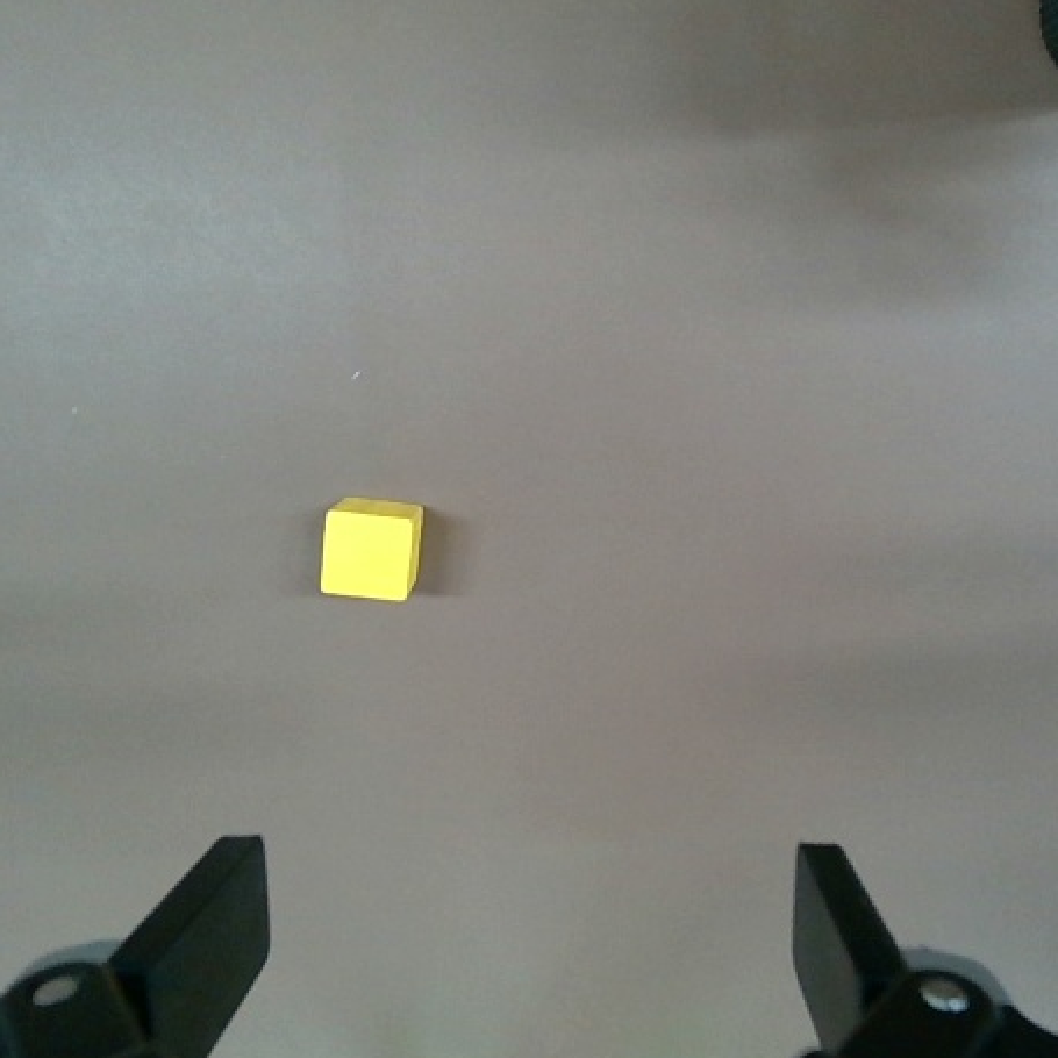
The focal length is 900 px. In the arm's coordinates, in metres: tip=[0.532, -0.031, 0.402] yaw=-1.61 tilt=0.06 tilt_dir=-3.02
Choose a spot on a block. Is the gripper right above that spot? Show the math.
Block: at (370, 549)
Where the gripper would land: (568, 518)
Error right in the image ≈ -0.114 m
Error up in the image ≈ -0.009 m
Image right, in the arm's axes = (cos(yaw), sin(yaw)) = (cos(-1.61), sin(-1.61)) = (-0.039, -0.999)
Image up, in the arm's axes = (-sin(yaw), cos(yaw)) = (0.999, -0.039)
Move = error right × image right + error up × image up = -0.114 × (-0.039, -0.999) + (-0.009) × (0.999, -0.039) = (-0.005, 0.114) m
New position = tip + move = (0.532, -0.031) + (-0.005, 0.114) = (0.527, 0.083) m
Distance to move = √((-0.005)² + 0.114²) = 0.114 m
Lined up (within 0.02 m)? 0.114 ≥ 0.02, so no
